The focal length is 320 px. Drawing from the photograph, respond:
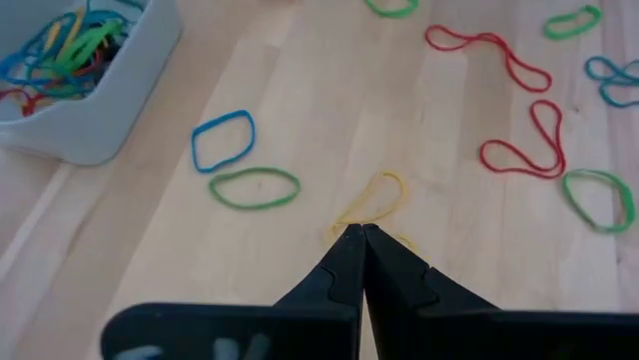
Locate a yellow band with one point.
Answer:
[374,196]

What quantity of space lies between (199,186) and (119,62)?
0.112 m

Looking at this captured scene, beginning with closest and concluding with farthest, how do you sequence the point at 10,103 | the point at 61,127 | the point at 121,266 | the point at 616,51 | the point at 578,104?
the point at 61,127, the point at 121,266, the point at 10,103, the point at 578,104, the point at 616,51

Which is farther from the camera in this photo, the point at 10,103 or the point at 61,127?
the point at 10,103

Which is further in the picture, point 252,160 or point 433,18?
point 433,18

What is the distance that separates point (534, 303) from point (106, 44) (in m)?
0.425

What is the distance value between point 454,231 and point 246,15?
0.298 meters

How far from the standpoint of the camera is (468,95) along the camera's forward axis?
1.032 ft

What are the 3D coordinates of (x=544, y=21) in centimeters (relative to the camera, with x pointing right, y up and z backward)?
(24.7, 18.0, -35.6)

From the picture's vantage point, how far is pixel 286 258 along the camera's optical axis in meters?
0.251

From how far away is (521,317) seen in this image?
0.034m

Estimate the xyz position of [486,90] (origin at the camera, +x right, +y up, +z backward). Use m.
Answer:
(0.162, 0.092, -0.317)

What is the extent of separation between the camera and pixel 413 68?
324 mm

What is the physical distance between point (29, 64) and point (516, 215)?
43.8 cm

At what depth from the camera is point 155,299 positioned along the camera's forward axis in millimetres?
236

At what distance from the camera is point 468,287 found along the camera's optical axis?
0.814 feet

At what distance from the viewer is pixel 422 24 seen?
0.347 m

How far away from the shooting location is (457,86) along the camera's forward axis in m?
0.318
